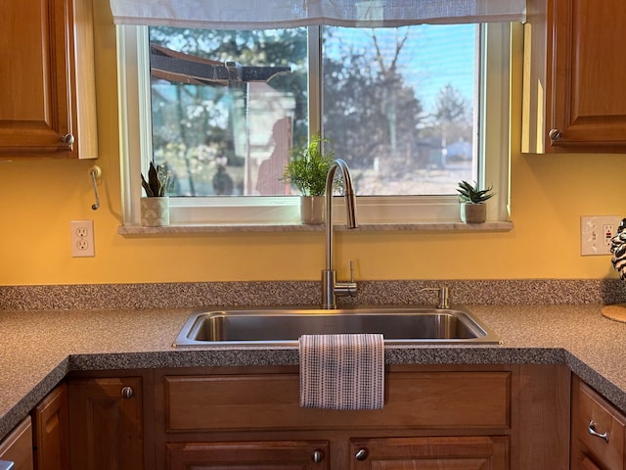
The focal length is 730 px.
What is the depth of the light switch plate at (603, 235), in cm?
231.2
